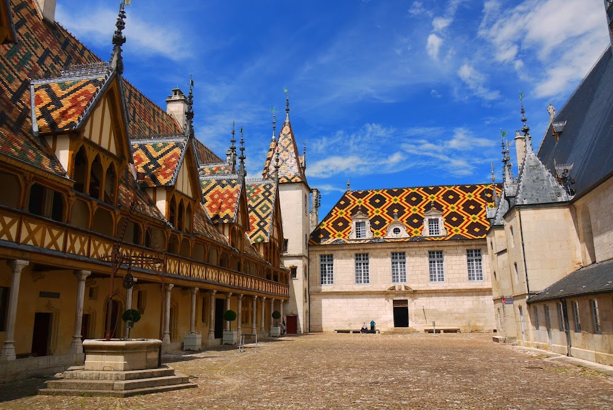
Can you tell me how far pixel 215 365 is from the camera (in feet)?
45.8

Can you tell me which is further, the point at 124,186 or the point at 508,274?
the point at 508,274

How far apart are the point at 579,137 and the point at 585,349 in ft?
35.0

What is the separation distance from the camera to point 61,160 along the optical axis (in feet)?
42.3

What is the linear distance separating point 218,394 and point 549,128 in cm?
2731

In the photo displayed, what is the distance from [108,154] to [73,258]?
3.95m

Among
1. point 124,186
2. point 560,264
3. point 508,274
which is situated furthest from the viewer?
point 508,274

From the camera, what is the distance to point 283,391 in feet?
30.4

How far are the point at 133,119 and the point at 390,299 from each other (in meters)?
23.8

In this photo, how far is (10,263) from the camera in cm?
1043

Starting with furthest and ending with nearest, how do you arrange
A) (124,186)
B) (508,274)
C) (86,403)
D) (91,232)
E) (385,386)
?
(508,274) > (124,186) > (91,232) > (385,386) > (86,403)

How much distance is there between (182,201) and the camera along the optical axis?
19.6 meters

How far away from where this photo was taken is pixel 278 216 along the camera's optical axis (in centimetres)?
3475

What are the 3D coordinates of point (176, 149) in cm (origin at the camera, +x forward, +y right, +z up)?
(1980, -516, 220)

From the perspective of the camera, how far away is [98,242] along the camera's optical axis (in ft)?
43.7

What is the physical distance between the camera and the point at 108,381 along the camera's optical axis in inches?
347

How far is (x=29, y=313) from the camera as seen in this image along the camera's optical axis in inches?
493

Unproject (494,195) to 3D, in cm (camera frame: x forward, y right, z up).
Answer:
(3291, 1240, 63)

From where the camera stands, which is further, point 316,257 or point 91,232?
point 316,257

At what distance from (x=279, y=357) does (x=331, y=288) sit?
2284 cm

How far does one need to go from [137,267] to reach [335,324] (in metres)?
25.8

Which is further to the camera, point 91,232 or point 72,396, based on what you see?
point 91,232

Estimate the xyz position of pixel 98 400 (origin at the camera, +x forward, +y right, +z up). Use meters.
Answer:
(8.16, -3.40, -3.19)
